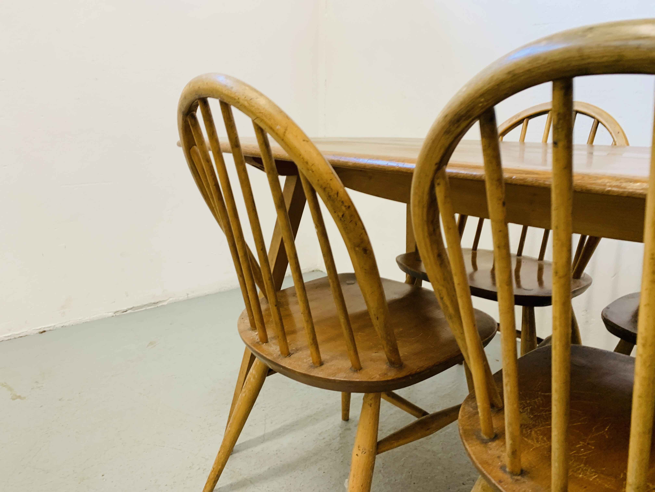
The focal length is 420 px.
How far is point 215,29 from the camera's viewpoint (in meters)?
2.00

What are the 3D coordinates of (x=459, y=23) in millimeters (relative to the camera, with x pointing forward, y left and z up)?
(1729, -548, 921)

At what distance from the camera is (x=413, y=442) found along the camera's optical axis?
1.15 metres

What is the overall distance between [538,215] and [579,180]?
0.15 m

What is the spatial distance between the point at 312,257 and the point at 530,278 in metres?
1.69

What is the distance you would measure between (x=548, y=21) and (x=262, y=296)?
1401 millimetres

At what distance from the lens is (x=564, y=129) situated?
0.29m

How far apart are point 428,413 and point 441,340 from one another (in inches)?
25.8

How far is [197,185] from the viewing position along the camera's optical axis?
83 cm

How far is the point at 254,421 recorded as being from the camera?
1.23 meters

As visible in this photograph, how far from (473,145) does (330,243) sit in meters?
1.70

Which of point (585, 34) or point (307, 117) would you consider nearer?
point (585, 34)

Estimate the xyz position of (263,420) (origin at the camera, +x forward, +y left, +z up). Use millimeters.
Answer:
(1235, 191, -516)

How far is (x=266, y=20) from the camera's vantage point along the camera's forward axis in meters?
2.16

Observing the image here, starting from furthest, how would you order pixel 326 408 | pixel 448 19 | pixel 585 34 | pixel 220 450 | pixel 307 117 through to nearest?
pixel 307 117, pixel 448 19, pixel 326 408, pixel 220 450, pixel 585 34

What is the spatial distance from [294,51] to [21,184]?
1.47 meters

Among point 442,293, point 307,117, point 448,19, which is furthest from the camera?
point 307,117

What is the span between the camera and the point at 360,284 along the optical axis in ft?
1.87

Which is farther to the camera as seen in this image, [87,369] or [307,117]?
[307,117]

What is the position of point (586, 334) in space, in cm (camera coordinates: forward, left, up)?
(154, -96, -33)

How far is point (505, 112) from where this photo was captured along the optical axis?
1.65 meters

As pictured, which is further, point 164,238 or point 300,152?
point 164,238

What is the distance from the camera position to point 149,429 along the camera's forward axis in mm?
1171
